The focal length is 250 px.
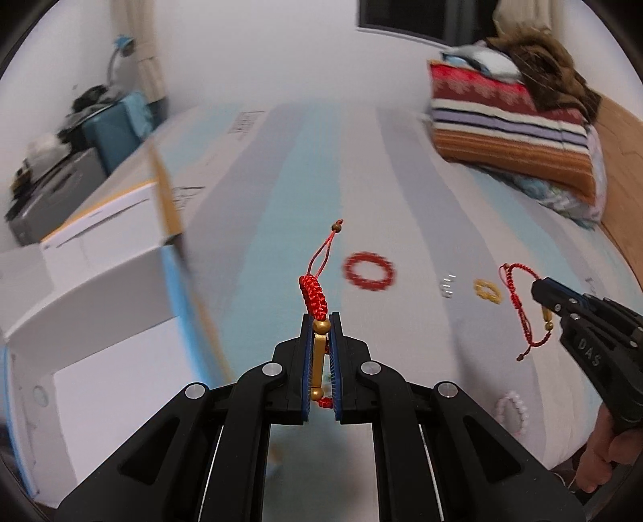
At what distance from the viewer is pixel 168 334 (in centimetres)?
27.3

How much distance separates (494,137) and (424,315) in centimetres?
69.5

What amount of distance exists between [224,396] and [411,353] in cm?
26.1

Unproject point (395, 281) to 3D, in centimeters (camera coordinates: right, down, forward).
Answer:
(11.1, 2.6, 35.1)

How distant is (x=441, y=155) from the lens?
0.728 m

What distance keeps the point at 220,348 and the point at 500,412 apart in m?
0.368

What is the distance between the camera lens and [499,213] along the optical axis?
51.5 cm

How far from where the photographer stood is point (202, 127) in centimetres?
81.9

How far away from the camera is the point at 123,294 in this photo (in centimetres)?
21.7

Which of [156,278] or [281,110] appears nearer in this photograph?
[156,278]

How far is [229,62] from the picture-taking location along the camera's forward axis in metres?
0.809

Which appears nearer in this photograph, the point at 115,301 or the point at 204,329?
the point at 115,301

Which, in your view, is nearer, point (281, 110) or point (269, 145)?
point (269, 145)

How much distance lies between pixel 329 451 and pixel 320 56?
1274 millimetres

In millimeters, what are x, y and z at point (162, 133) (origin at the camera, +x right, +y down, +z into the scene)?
(-693, -572, 808)

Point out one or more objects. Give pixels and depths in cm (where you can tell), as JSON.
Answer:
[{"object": "white open box", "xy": [92, 281]}, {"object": "red cord bracelet", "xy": [318, 349]}, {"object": "gold bead ring", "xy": [488, 291]}, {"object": "pale pink bead bracelet", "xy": [510, 410]}, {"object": "red bead ring", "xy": [368, 272]}, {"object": "striped bed", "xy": [401, 181], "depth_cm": 58.0}]

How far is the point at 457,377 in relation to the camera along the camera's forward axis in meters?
0.250

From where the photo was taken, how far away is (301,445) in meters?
0.204
